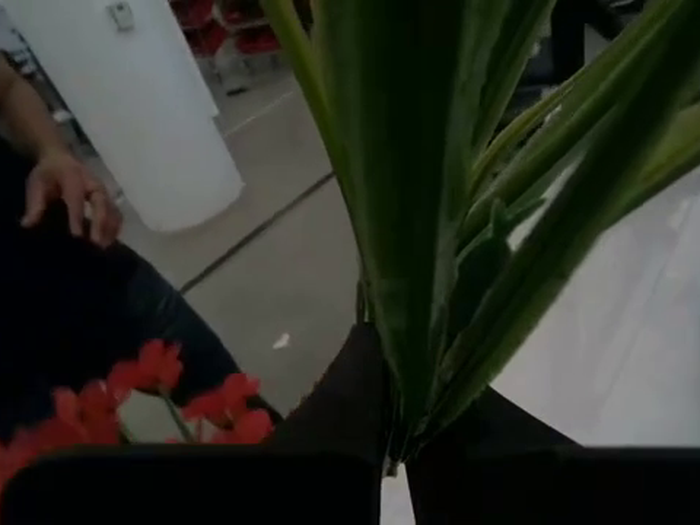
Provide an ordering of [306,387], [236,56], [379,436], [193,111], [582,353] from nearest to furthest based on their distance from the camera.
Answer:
1. [379,436]
2. [582,353]
3. [306,387]
4. [193,111]
5. [236,56]

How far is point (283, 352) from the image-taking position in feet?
5.97

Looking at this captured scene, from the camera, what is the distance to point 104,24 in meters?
2.12

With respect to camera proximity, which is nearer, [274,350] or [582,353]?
[582,353]

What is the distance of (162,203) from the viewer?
2.77m

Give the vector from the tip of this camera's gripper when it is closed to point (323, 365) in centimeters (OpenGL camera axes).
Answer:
(-10.8, -35.3, -160.6)

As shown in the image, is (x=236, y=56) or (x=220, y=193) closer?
(x=220, y=193)

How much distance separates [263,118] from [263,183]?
1308 mm

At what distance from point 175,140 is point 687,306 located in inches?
100.93

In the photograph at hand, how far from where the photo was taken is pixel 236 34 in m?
4.70

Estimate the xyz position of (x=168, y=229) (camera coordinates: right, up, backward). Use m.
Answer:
(-1.123, 0.202, -2.913)

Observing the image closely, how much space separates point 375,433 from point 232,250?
260.2 centimetres

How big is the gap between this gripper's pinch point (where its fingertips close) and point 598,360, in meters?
0.43

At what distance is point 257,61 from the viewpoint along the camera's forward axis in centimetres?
495.6

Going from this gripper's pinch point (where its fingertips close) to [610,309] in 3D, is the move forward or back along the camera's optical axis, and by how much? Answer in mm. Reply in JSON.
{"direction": "forward", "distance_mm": 396}

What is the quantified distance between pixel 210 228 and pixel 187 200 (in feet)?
0.69

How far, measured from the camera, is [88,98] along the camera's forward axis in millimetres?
2320

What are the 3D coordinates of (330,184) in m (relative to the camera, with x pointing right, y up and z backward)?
(-0.120, 0.469, -2.868)

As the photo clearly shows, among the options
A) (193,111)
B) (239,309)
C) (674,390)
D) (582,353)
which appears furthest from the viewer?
(193,111)

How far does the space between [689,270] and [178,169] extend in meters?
2.59

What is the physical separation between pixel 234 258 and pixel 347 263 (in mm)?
687

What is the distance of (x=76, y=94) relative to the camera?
232.1cm

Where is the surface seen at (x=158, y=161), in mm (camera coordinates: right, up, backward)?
(-1057, 557, -2593)

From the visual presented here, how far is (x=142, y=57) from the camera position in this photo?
228.0 cm

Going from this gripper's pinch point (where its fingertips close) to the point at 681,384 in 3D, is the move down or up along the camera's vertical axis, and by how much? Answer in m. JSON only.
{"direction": "down", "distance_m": 0.089}

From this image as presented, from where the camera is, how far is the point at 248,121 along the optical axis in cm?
424.0

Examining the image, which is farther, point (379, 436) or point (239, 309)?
point (239, 309)
